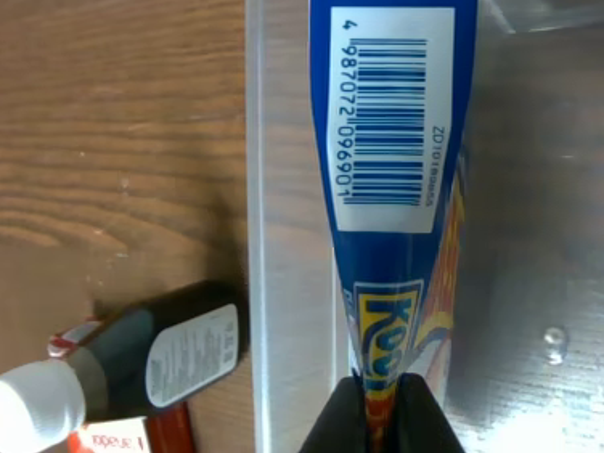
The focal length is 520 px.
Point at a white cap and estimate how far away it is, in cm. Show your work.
Pixel: (34, 397)
Edge pixels: (13, 369), (51, 445)
Size in the image = sqrt((51 - 13)^2 + (445 - 369)^2) = 85 px
Actual size ≈ 2.9 cm
Depth = focal length * actual size / size in the image = 520 * 2.9 / 85 = 17.7 cm
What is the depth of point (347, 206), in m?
0.08
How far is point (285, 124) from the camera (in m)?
0.25
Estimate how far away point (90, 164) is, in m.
0.31
